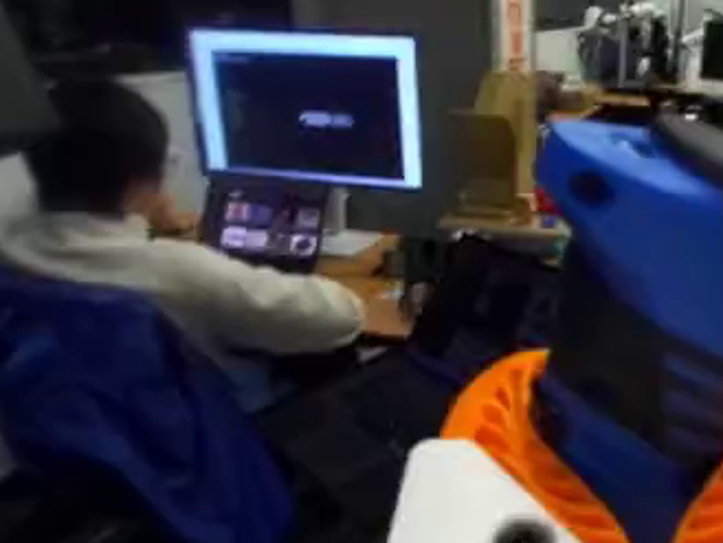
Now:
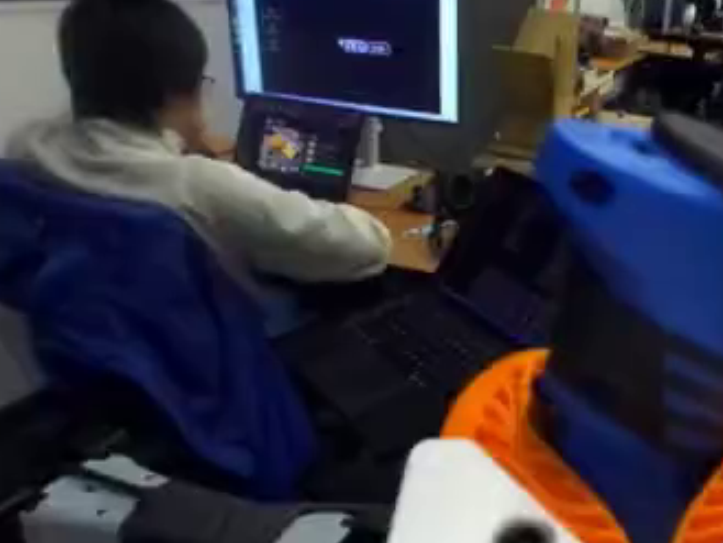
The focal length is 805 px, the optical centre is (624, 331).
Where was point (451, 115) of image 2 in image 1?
[415, 181]
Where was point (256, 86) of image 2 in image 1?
[219, 163]
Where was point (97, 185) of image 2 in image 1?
[64, 272]
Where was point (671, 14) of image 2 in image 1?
[625, 67]
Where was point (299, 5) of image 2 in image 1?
[260, 84]
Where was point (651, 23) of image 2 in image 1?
[607, 75]
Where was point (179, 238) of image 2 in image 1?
[148, 320]
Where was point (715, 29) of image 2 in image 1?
[669, 80]
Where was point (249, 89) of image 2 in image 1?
[213, 166]
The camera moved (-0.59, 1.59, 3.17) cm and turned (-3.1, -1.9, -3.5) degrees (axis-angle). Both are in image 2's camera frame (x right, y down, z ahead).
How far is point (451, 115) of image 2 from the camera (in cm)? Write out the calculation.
Match in image 1: (415, 181)
Lens distortion: small
With the camera's turn undone = (415, 181) rotated by (3.1, 1.9, 3.5) degrees = (452, 125)
Disparity in y = 125 - 115 = 10 px
Pixels from centre = 125 - 331 = -206 px
Depth = (focal length * move down - pixels from centre * move ahead) / disparity = (805 * 1.59 - (-206) * 3.17) / 10 = (1279.95 - (-653.02)) / 10 = 1932.97 / 10 = 193.3 cm
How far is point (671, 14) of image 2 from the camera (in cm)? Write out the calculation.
Match in image 1: (625, 67)
Lens distortion: small
With the camera's turn undone = (625, 67) rotated by (3.1, 1.9, 3.5) degrees = (670, 19)
Disparity in y = 19 - 14 = 5 px, too small to triangulate
Depth by eye ≈ 520.0 cm
